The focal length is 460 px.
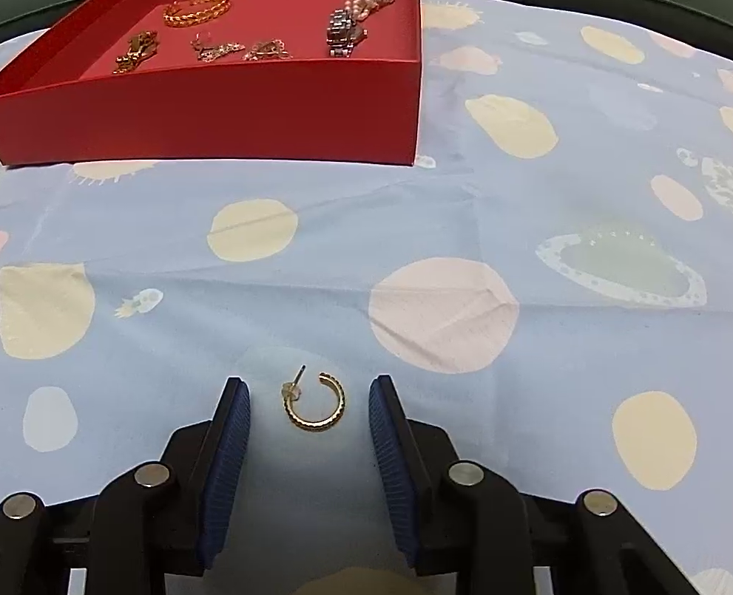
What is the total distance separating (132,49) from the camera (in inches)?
9.86

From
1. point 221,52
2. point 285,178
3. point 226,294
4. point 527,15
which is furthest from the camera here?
point 527,15

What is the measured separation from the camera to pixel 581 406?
0.411 ft

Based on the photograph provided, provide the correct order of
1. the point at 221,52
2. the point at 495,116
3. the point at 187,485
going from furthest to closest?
the point at 221,52
the point at 495,116
the point at 187,485

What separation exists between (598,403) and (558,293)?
41mm

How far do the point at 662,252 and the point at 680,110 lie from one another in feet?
0.450

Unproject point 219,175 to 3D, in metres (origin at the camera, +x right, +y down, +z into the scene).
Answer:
(-0.062, -0.052, 0.182)

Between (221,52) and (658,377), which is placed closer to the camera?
(658,377)

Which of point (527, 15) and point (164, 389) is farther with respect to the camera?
point (527, 15)

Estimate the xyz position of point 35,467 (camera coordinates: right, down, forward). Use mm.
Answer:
(-104, 58, 111)

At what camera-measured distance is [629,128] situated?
203mm

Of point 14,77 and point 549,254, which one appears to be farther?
point 14,77

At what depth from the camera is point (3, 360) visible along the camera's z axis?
0.433 feet

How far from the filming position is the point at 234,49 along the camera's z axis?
25.2 centimetres

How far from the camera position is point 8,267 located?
153 mm

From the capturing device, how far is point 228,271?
0.153 metres

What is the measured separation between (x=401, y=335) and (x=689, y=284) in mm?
120

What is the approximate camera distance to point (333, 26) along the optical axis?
0.234m

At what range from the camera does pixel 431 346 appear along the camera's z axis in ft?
0.453

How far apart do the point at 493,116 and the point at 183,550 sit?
212mm

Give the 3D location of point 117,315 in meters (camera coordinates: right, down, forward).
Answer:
(-0.086, 0.007, 0.142)

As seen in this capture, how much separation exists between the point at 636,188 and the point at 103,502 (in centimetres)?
22.0

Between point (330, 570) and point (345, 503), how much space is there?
1.9 cm
